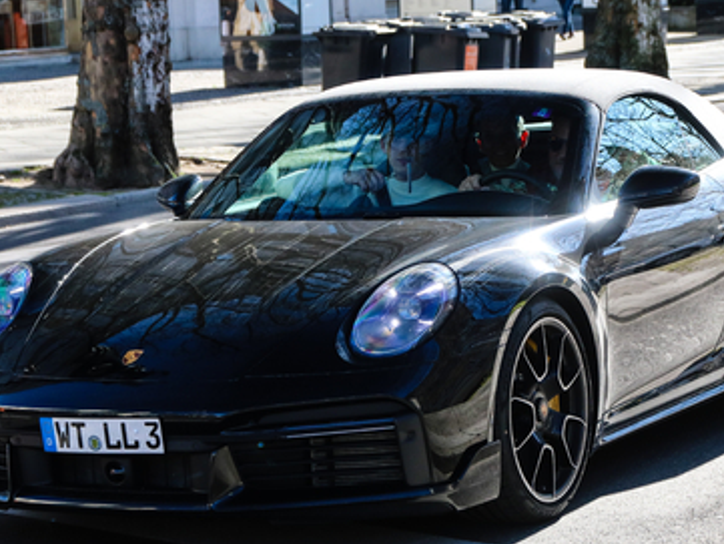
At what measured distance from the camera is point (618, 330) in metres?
5.65

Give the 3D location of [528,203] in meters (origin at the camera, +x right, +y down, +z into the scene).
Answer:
(0.53, -0.22, 5.71)

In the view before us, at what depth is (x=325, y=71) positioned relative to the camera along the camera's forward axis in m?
20.9

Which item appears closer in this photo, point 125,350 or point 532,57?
point 125,350

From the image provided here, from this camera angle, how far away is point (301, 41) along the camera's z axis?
25562mm

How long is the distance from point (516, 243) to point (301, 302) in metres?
0.71

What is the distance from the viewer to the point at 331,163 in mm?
6047

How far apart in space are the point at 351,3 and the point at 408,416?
30895 millimetres

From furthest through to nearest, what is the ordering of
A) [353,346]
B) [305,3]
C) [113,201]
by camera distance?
[305,3] → [113,201] → [353,346]

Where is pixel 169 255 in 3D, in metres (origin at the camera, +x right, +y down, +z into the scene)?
(-0.60, -0.05, 5.58)

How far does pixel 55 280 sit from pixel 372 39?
1559 centimetres

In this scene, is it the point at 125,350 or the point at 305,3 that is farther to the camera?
the point at 305,3

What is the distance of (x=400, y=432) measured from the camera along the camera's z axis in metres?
4.79

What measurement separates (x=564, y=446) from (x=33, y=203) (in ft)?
31.0

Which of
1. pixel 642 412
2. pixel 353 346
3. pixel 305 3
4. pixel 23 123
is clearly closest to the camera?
pixel 353 346

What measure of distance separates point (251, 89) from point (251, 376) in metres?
20.7

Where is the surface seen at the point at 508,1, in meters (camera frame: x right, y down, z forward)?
(3.03, -5.60, 37.08)

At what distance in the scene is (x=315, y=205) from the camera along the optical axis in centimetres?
590

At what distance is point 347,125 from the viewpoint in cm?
616

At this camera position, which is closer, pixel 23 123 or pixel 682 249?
pixel 682 249

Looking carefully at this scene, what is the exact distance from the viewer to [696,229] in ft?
20.0

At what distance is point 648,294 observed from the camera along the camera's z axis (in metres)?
5.81

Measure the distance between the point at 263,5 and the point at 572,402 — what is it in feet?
67.1
